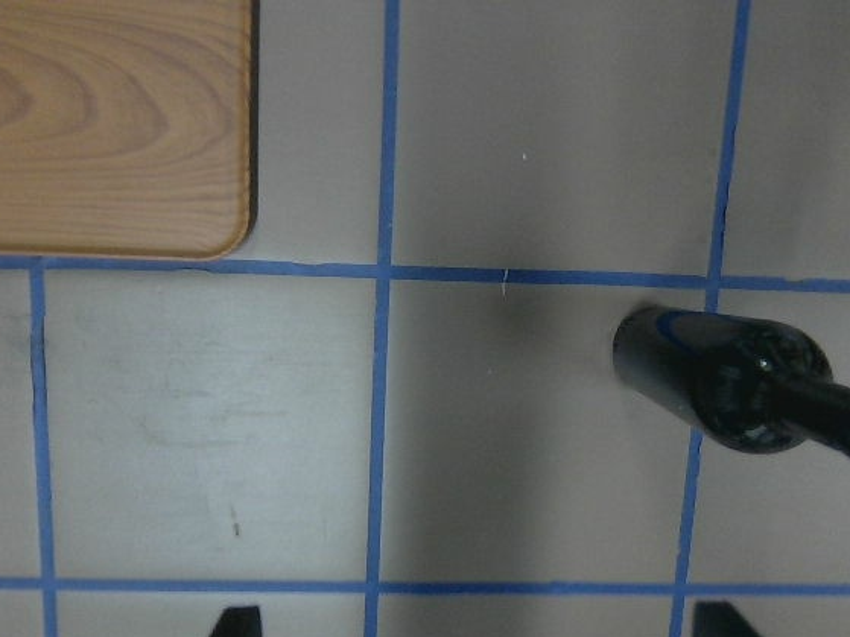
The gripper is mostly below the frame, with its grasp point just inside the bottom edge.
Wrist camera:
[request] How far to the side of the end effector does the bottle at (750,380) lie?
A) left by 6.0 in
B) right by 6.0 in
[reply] B) right by 6.0 in
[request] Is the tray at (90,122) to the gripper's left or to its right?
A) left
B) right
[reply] A) left
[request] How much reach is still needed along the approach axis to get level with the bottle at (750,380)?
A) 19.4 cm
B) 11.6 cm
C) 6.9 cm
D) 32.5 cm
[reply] A) 19.4 cm
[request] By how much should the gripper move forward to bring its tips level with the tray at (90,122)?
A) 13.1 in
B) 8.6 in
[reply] A) 13.1 in
